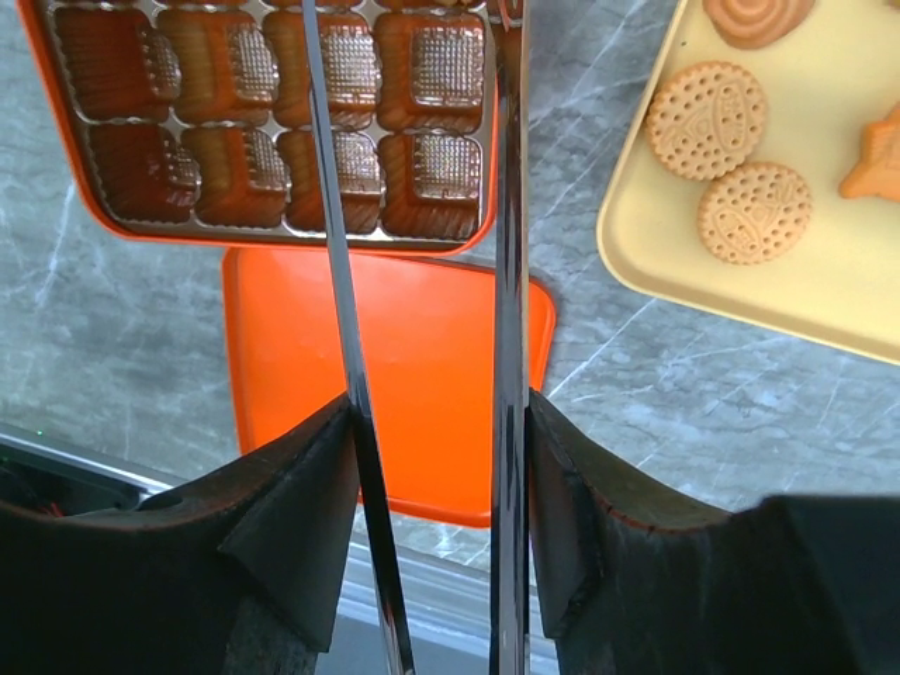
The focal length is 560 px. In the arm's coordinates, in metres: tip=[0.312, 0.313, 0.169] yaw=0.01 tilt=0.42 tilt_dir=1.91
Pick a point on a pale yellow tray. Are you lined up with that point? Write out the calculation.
Pale yellow tray: pixel (830, 78)
Spot straight below the gripper: (495, 233)
Error right in the picture ≈ 0.139 m
Error up in the picture ≈ 0.074 m
Picture right, in the arm's axes = (cos(yaw), sin(yaw)) = (cos(0.01), sin(0.01)) = (1.000, 0.010)
Picture up, in the arm's axes = (-sin(yaw), cos(yaw)) = (-0.010, 1.000)
Move = error right × picture right + error up × picture up = 0.139 × (1.000, 0.010) + 0.074 × (-0.010, 1.000) = (0.138, 0.075) m
Goal = tip + move = (0.312, 0.313) + (0.138, 0.075) = (0.450, 0.388) m
Length of the move = √(0.138² + 0.075²) = 0.157 m
Lined up (within 0.02 m)? 0.157 ≥ 0.02, so no
